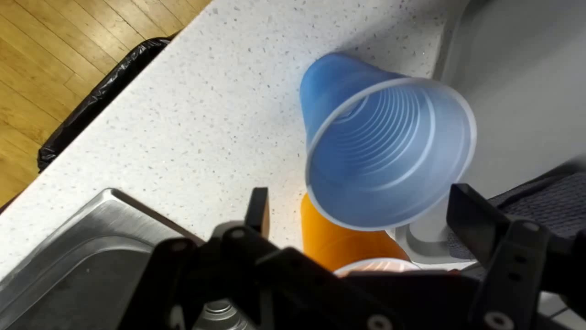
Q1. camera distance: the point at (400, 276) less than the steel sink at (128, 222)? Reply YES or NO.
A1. YES

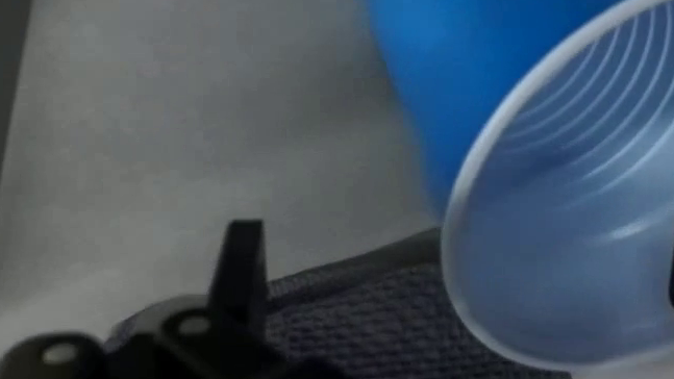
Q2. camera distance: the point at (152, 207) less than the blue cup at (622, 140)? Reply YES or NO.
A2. NO

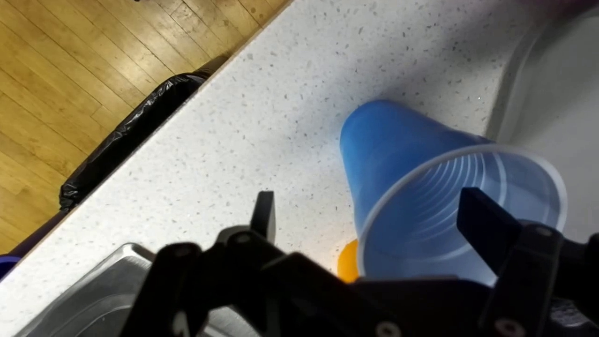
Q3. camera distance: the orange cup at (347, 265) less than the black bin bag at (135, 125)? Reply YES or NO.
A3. YES

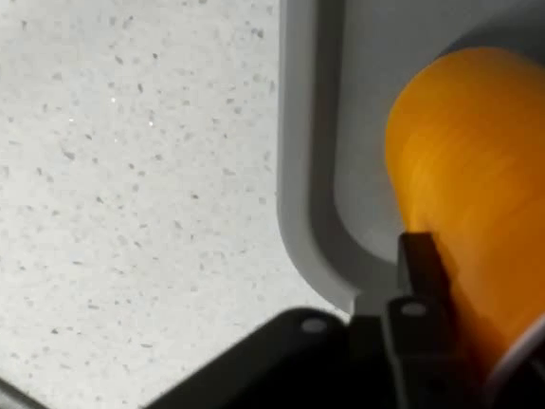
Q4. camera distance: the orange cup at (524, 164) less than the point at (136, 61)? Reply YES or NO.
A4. YES

